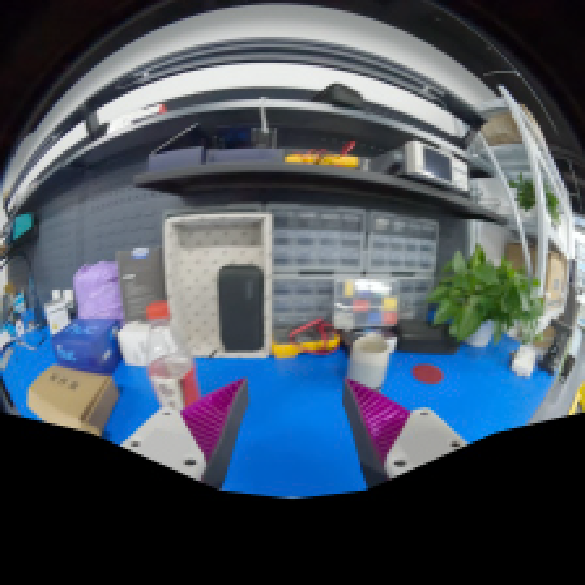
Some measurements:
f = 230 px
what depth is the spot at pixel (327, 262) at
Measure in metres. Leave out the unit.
0.610

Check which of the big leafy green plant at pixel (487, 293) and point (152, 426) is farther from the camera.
big leafy green plant at pixel (487, 293)

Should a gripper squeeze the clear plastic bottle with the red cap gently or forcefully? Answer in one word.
Gently

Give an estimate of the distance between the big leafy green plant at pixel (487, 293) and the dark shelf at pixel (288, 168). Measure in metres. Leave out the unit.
0.613

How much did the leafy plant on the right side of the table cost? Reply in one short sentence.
I can't tell the plant's price from a photo.

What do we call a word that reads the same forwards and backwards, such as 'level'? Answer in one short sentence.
It is called a palindrome.

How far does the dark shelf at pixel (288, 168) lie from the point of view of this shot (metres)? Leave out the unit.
0.409

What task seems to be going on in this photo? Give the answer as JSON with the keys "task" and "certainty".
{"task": "a two-jawed gripper is held open over a tabletop, perhaps about to pick something up", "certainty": "low"}

